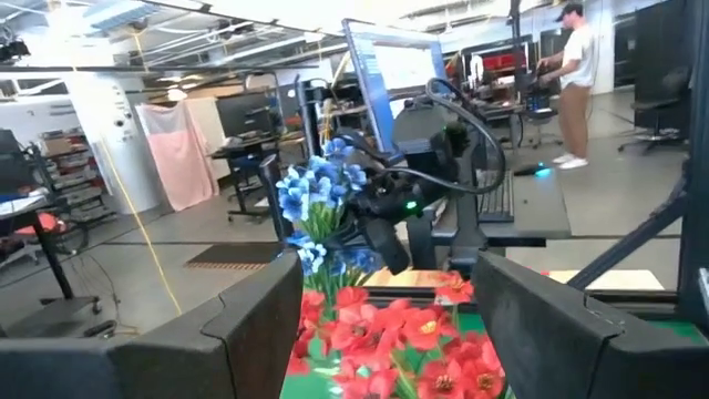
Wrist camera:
is the surface at (x=564, y=375) behind the surface at (x=599, y=289) depth-wise
Yes or no?
Answer:
No.
Under 2 inches from the camera, the surface at (x=506, y=329)? Yes or no?
Answer:
No.
Quick check: how far is the surface at (x=644, y=177) from the surface at (x=271, y=286), in inches? Round it.
Answer:
About 168 inches.
